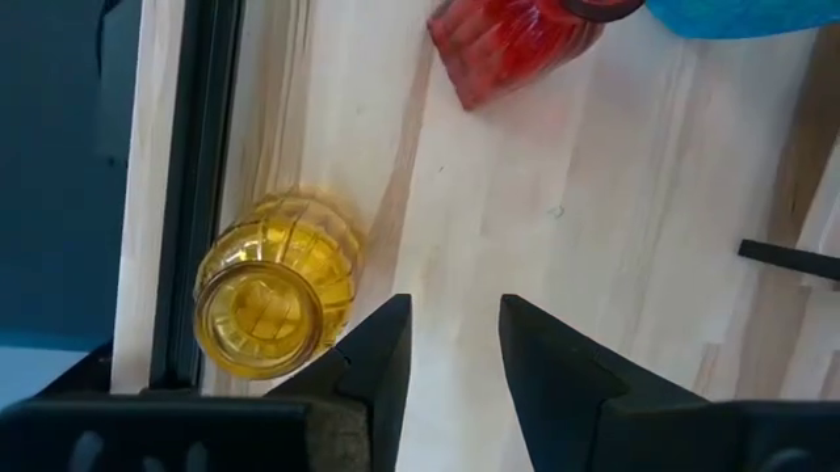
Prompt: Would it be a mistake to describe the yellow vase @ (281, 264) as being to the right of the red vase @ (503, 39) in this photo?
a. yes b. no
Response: a

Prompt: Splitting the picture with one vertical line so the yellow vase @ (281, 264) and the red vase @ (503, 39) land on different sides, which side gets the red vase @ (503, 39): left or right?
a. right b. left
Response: a

